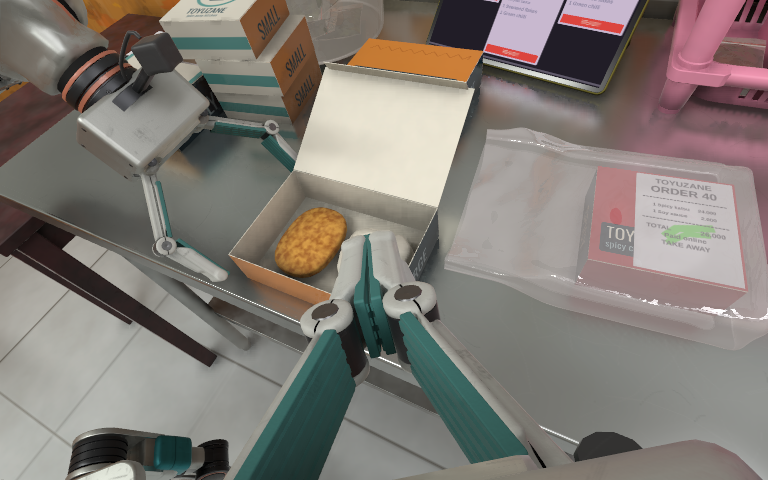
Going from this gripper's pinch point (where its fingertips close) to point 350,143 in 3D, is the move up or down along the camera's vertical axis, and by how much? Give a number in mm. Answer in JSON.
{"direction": "up", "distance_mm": 118}

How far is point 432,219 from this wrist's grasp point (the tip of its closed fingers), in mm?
218

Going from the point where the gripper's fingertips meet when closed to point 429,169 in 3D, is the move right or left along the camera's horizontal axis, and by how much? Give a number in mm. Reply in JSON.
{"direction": "right", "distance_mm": 50}

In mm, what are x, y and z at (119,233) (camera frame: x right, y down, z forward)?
(-333, -8, 496)

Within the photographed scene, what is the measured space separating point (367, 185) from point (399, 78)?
0.12 meters

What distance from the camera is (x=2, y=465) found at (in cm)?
115.1

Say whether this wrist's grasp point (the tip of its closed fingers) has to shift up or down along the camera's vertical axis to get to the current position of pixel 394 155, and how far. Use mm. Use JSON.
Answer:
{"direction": "up", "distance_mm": 101}

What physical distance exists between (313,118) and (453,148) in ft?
0.55

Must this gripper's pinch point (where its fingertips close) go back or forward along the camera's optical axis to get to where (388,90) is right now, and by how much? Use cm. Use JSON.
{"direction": "forward", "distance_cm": 24.6}

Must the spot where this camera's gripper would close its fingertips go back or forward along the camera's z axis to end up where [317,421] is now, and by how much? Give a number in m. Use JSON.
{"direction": "back", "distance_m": 0.070}

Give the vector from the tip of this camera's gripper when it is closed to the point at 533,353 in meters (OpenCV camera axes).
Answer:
(0.134, 0.084, 0.169)

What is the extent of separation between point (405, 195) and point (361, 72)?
0.15m

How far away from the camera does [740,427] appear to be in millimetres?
290

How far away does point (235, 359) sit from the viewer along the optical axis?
1.24 meters

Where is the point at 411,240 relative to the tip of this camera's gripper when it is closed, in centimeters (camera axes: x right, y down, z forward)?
(3.4, -1.3, 25.4)

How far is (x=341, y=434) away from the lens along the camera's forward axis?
1069 millimetres

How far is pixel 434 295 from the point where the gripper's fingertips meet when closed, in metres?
0.06

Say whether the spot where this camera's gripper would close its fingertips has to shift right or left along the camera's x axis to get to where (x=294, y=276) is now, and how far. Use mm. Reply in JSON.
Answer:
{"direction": "left", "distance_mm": 88}

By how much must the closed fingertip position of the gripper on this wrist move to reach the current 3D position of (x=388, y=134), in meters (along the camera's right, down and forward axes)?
(0.009, -0.124, 0.241)

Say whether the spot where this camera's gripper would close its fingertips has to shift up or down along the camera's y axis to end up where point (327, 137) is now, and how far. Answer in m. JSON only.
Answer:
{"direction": "up", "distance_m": 0.127}
